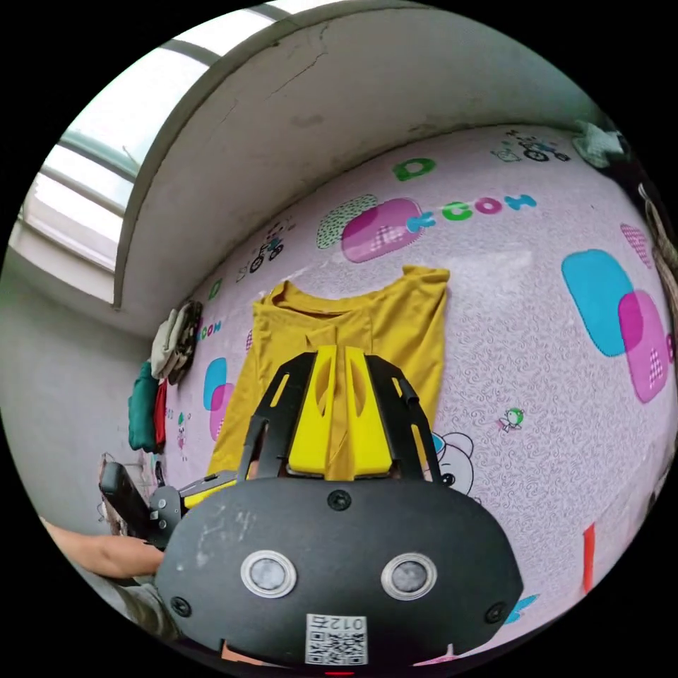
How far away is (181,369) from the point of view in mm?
560

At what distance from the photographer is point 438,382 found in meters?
0.173

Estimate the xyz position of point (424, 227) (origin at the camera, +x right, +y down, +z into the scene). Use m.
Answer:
(0.121, -0.169, 0.241)

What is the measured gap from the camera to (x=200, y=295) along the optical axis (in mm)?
740

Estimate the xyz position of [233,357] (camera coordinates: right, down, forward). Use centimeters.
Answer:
(-23.8, 2.8, 40.3)

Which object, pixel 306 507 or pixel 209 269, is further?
pixel 209 269

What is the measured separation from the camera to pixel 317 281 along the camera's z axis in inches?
12.71

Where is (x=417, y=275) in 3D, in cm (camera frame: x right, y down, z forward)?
(8.0, -7.3, 19.3)

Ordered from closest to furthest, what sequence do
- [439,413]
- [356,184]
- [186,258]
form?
[439,413]
[356,184]
[186,258]

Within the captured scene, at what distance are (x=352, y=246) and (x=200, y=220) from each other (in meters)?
0.593

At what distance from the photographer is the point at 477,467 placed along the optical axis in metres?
0.137

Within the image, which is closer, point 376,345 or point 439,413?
point 439,413

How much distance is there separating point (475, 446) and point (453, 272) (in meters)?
0.189

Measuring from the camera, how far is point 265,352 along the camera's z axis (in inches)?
12.57

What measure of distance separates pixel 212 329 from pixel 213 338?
0.048 metres

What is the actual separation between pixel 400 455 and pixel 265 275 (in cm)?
46.7

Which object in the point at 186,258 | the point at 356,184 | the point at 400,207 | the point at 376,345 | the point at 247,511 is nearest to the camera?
the point at 247,511

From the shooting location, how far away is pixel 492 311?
168mm

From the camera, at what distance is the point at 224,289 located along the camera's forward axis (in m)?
0.570

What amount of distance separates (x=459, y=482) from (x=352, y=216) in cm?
43.0

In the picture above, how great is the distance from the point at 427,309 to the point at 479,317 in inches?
2.27

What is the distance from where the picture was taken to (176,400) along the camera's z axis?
0.595m
